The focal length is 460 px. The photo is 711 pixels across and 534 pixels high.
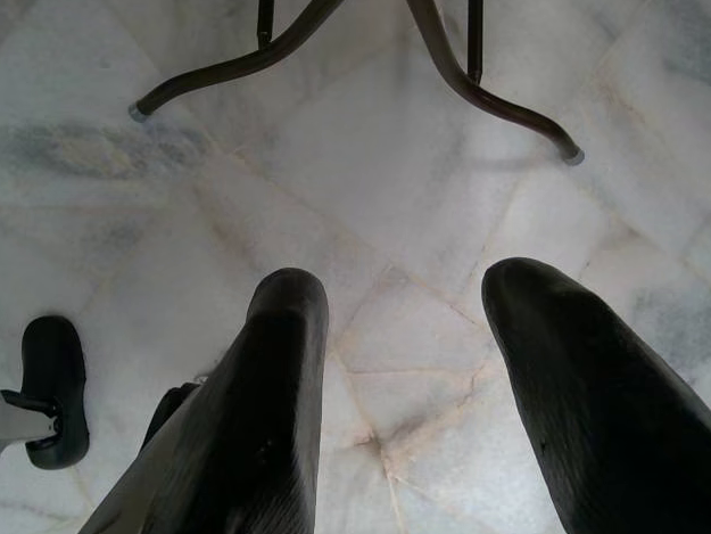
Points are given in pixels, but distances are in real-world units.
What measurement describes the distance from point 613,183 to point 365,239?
0.379 m

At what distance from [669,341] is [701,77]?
0.403m

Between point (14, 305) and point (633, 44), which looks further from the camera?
point (633, 44)

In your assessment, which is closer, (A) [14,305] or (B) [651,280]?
(A) [14,305]

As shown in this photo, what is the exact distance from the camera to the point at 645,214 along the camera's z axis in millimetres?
676

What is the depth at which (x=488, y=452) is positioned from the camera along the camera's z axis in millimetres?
638

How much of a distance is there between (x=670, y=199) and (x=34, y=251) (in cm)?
90.9

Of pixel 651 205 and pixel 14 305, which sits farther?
pixel 651 205

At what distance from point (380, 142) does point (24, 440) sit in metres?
0.570

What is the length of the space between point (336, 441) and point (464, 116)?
1.619 feet

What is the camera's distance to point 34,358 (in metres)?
0.574

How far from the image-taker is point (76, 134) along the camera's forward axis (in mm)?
628

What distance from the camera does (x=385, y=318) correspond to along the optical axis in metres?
0.639

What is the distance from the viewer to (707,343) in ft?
2.206

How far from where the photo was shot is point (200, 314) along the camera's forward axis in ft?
2.042

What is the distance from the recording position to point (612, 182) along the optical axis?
2.215ft

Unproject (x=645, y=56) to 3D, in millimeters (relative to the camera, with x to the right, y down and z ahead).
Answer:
(441, -320, 693)

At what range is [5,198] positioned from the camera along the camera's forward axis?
24.27 inches

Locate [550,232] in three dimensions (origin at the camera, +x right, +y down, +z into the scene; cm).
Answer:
(28.1, -4.9, 66.2)

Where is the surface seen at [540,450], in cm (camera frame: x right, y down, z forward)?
(3.2, 3.2, 7.9)

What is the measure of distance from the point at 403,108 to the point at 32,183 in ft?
1.718
